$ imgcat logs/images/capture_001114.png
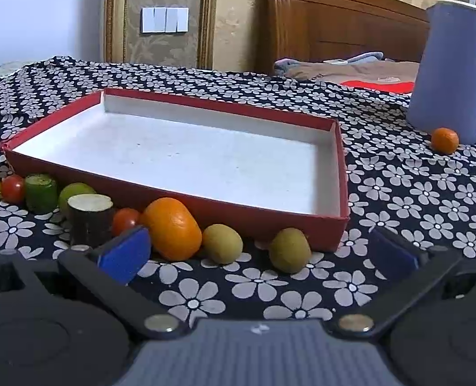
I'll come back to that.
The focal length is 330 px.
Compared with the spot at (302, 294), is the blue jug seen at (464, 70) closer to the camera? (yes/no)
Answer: no
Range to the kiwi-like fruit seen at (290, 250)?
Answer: 21.4 centimeters
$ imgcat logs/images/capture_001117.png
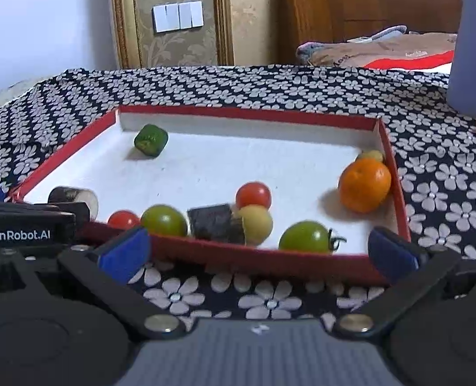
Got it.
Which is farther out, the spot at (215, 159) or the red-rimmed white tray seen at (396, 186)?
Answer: the spot at (215, 159)
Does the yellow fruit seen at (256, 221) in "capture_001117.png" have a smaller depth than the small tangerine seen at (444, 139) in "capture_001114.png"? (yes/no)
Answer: yes
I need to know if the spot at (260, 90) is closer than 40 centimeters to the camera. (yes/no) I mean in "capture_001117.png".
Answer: no
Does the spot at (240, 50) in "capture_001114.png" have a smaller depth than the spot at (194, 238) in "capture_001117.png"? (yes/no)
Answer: no
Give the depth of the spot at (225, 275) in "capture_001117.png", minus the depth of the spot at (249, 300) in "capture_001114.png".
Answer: 3.1 centimeters
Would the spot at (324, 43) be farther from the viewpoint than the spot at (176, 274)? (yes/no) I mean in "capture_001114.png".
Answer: yes
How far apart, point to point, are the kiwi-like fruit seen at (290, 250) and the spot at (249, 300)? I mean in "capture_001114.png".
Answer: 4.5 centimeters
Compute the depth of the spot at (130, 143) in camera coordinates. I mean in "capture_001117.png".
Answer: 38.0 centimeters
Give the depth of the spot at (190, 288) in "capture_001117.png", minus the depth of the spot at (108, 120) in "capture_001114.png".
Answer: -19.6 centimeters
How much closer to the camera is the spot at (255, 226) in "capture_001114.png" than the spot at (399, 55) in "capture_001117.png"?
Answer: 85.7 centimeters
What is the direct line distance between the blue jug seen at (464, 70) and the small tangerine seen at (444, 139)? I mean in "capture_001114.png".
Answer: 13.3 centimeters
